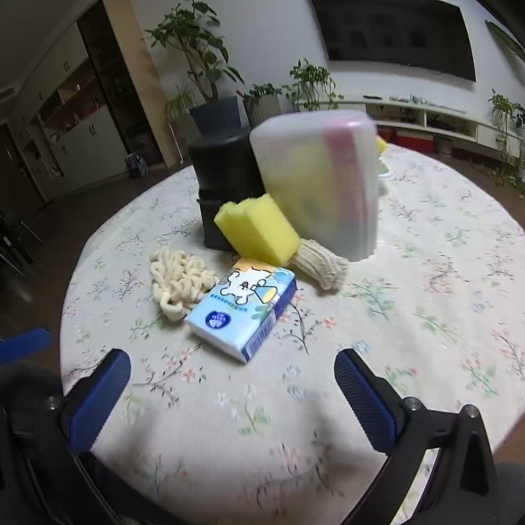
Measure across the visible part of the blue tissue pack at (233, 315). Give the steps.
Real span: about 7.4 cm
Opposite edges: (213, 346), (267, 265)
Span in pixels = sqrt((267 - 213)^2 + (346 - 265)^2) = 97 px
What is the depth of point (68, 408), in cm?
6.2
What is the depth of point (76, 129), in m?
2.332
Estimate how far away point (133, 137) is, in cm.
224.4
